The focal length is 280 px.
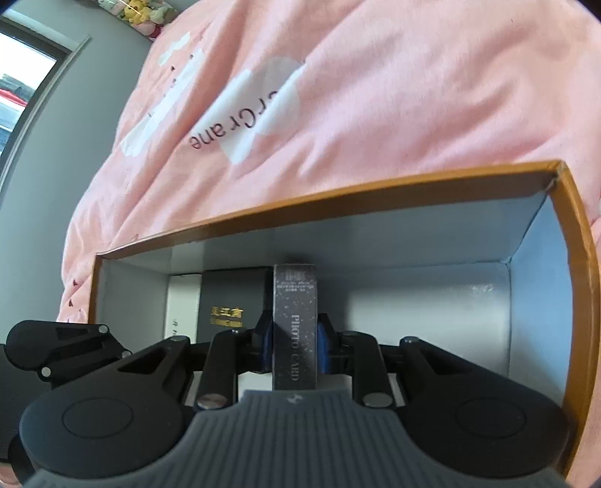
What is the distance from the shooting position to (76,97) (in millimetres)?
984

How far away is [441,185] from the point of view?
0.235ft

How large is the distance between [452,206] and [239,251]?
0.115 m

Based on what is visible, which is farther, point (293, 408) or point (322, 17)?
point (322, 17)

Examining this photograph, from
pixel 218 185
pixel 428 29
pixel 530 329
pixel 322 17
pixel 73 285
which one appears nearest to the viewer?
pixel 530 329

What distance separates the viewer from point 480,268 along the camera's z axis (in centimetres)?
14.6

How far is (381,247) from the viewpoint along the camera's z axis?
0.136m

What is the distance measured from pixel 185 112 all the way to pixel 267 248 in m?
0.239

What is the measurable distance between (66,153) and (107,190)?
1126mm

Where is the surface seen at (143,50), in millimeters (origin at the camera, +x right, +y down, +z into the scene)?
(-986, -1310, 1269)

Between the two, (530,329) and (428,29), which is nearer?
(530,329)

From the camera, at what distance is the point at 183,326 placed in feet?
0.815

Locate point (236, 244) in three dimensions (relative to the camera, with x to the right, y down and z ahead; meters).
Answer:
(-0.031, -0.004, 0.148)

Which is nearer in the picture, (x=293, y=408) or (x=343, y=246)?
(x=293, y=408)

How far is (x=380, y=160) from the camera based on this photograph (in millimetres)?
189

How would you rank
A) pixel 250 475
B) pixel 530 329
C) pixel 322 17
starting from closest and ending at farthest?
pixel 250 475 < pixel 530 329 < pixel 322 17

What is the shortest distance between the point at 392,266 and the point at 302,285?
7.0cm

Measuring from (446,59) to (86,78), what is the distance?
174.4 cm

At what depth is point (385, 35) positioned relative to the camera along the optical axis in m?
0.158

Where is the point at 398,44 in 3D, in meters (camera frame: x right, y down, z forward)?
(0.075, -0.152, 0.154)

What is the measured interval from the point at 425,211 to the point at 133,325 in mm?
267

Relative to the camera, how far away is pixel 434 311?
15.9 centimetres

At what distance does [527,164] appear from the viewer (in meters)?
0.055
